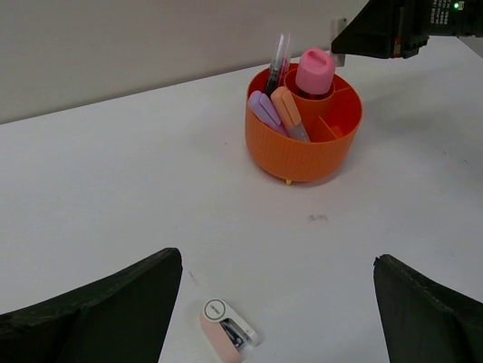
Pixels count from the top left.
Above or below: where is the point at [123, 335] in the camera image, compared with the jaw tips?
below

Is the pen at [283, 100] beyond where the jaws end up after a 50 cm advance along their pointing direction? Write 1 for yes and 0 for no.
0

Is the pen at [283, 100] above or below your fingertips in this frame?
above

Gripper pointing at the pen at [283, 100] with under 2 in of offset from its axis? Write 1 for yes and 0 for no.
0

